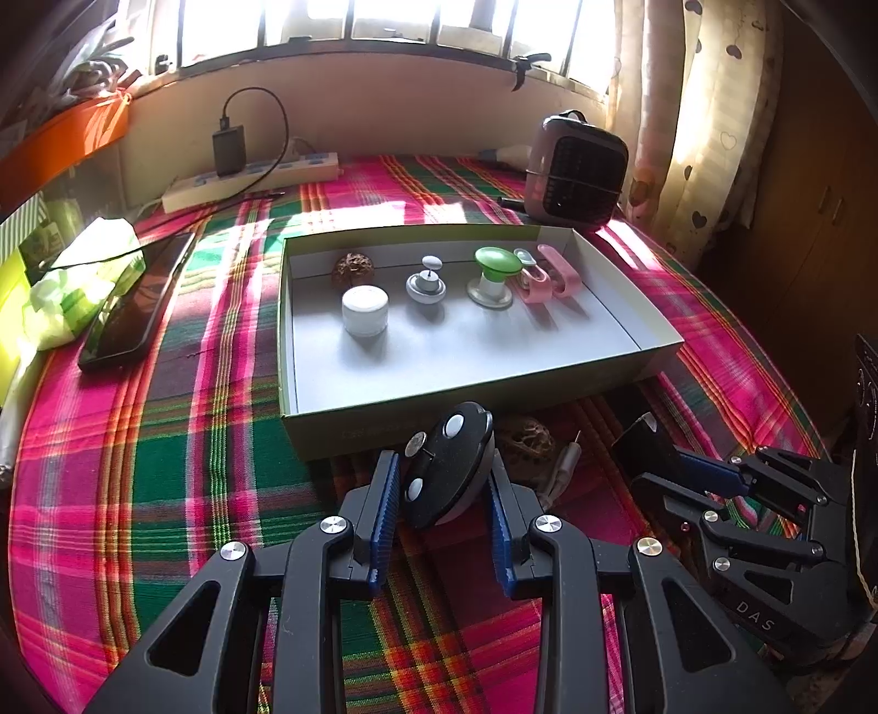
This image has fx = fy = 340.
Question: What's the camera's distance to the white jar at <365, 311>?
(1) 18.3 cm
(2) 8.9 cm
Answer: (1) 18.3 cm

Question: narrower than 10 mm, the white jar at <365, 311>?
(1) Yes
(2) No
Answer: (2) No

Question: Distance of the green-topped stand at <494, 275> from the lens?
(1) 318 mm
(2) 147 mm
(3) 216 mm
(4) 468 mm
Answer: (3) 216 mm

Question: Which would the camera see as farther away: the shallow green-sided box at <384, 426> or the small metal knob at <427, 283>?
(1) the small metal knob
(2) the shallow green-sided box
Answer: (1) the small metal knob

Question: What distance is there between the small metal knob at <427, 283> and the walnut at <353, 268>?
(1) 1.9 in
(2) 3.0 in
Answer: (1) 1.9 in

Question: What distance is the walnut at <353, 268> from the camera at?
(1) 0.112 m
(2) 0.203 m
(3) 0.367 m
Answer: (2) 0.203 m

